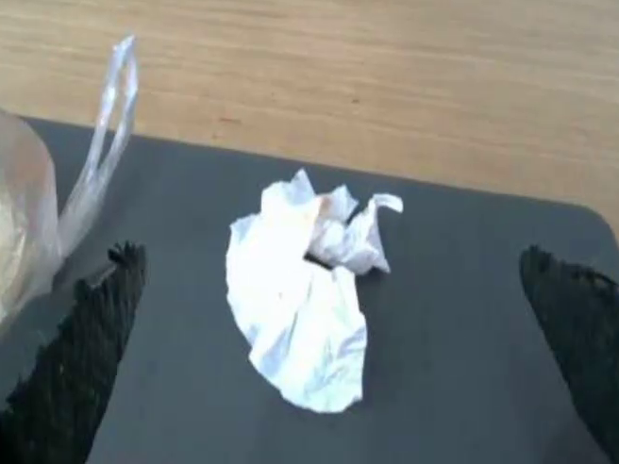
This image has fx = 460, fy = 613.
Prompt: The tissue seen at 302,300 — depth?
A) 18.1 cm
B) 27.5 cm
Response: A

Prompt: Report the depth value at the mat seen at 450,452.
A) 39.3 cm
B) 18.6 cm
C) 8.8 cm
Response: B

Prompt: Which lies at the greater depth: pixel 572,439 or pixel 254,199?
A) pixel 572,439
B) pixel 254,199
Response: B

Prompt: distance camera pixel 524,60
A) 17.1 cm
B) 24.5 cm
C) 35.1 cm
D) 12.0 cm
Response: C

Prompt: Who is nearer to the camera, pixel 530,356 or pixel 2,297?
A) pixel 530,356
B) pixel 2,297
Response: B

